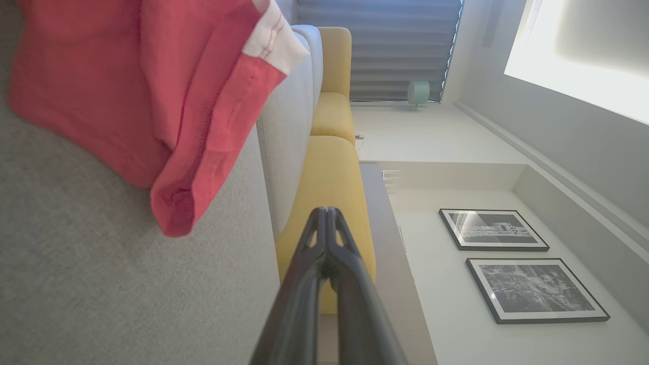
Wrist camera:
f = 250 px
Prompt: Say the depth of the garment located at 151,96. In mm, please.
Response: I'd say 107 mm.

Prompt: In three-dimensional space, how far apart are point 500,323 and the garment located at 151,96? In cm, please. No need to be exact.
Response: Estimated: 163 cm.

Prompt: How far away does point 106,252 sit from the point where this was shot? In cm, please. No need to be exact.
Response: Its depth is about 14 cm.

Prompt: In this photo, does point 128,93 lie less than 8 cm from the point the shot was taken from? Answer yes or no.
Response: no

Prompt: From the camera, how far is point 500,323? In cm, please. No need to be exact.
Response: Roughly 122 cm from the viewpoint.

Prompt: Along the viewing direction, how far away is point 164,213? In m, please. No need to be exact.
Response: 0.16 m, roughly.

